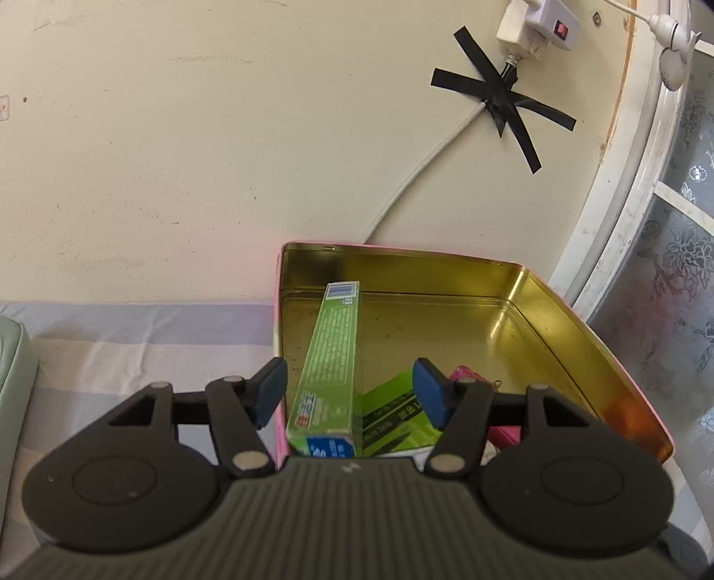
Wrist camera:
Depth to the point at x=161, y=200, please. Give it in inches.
10 inches.
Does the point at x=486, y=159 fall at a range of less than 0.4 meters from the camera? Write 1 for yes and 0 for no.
1
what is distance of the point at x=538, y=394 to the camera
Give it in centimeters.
8 centimeters.
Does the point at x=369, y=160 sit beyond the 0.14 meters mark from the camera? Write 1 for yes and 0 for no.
1
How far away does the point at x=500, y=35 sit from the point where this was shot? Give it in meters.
0.23 meters.
